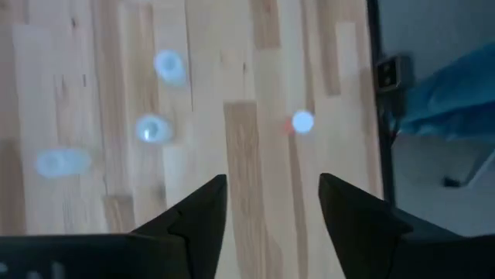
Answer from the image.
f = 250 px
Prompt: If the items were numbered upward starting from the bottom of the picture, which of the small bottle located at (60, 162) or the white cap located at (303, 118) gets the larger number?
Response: the white cap

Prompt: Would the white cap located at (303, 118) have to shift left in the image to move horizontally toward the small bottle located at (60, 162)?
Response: yes

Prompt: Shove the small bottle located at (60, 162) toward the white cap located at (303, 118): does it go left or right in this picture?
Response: right

